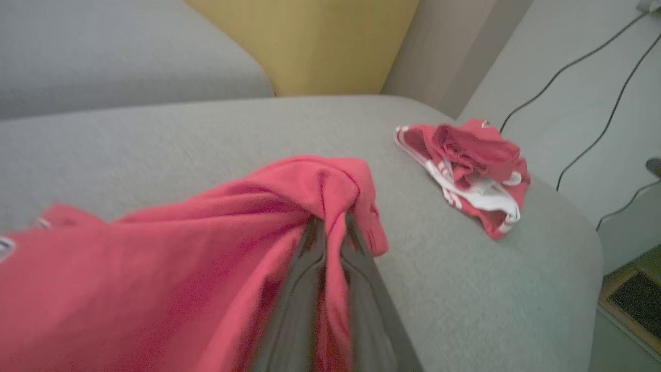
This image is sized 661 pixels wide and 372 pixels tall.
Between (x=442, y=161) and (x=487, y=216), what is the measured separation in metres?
0.078

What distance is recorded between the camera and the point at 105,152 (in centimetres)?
19.7

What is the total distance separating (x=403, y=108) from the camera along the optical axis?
0.511 m

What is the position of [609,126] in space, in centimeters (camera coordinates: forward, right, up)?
(56.8, 67.1, 17.0)

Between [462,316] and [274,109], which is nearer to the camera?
[462,316]

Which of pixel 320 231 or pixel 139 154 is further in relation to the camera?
pixel 139 154

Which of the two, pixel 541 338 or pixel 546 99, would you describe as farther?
pixel 546 99

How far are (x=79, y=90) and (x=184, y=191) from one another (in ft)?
1.017

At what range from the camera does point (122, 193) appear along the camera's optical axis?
6.72 inches

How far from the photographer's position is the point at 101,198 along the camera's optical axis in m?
0.163

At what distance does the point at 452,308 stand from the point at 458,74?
627mm

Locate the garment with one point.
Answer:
(155, 258)

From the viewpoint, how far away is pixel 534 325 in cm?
21.1

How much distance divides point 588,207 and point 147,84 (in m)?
1.021

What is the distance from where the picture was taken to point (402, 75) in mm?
698

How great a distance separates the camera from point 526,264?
0.260 m

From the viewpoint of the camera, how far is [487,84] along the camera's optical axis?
2.376 ft

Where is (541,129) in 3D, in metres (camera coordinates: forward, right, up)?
(0.665, 0.575, 0.184)
